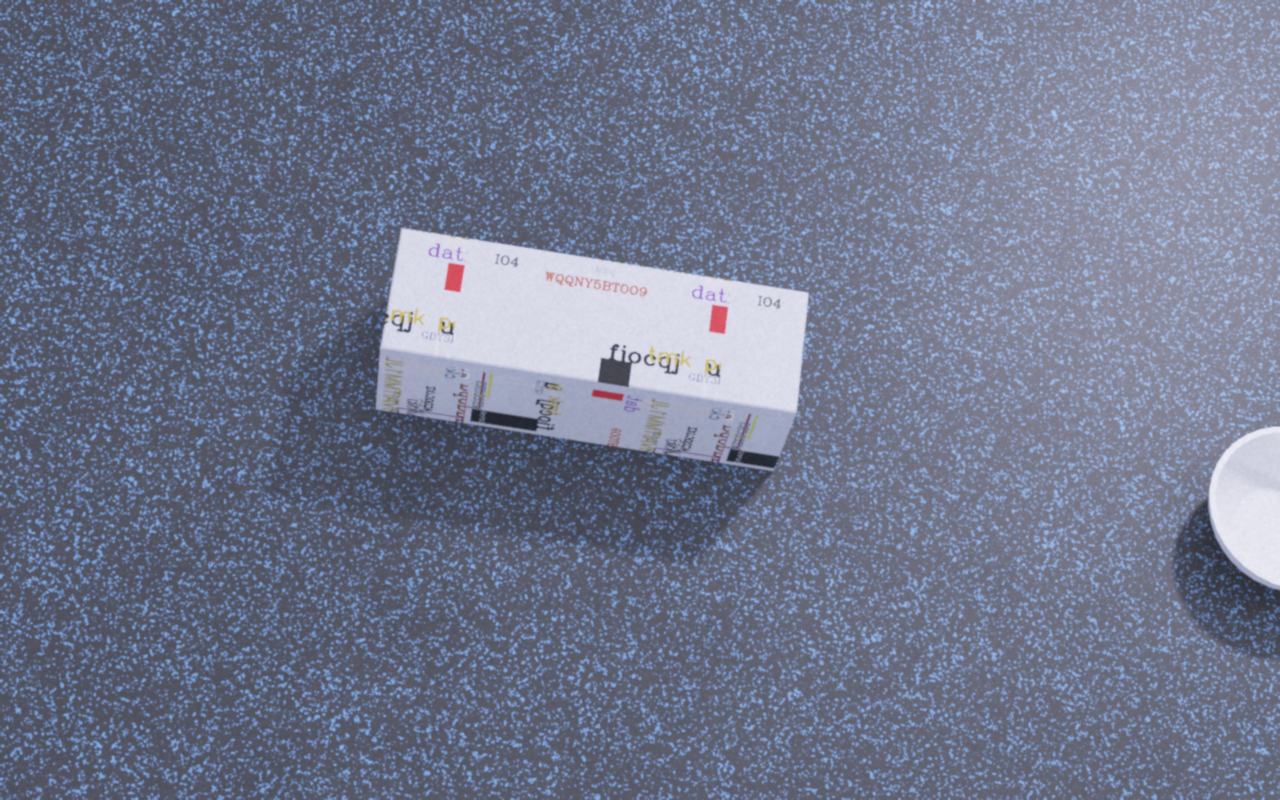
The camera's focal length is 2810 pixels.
Work out how far the box at pixel (591,350) is from the camera's viewpoint. Answer in a sentence.

The range from the camera to the box at pixel (591,350) is 1.34 m.

distance from the point at (727,366) to the box at pixel (591,350)? Answer in a sentence.

The straight-line distance between the point at (727,366) and the box at pixel (591,350) is 0.07 m.

Report the depth value at the point at (706,378). Answer in a sentence.

The range from the camera to the point at (706,378) is 1.34 m.

